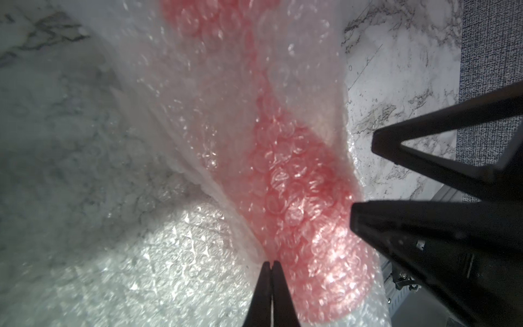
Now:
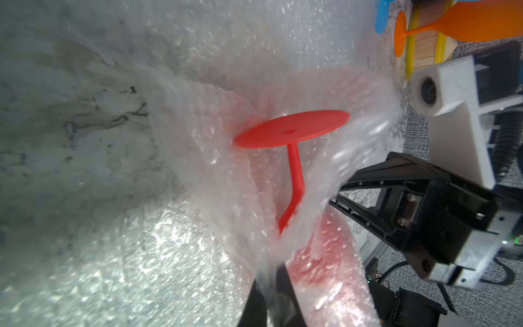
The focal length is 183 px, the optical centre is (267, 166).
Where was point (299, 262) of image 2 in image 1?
[259, 190]
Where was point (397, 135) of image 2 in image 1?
[447, 43]
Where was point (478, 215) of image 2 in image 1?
out of view
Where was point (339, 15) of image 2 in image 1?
out of view
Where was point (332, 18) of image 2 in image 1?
out of view
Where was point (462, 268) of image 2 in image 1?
moved
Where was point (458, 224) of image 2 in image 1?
moved
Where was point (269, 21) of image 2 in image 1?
out of view
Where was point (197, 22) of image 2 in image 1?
out of view
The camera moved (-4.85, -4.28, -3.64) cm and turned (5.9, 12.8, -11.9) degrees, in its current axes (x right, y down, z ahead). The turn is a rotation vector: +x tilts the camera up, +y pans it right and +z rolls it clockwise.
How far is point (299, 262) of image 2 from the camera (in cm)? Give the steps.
Same point in image 1: (259, 190)
Lens distortion: small, but non-square pixels can throw off triangulation
Estimated depth ≈ 12.3 cm
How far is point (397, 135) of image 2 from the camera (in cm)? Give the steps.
Same point in image 1: (447, 43)
Lens distortion: small, but non-square pixels can throw off triangulation
Estimated depth ≈ 46.3 cm
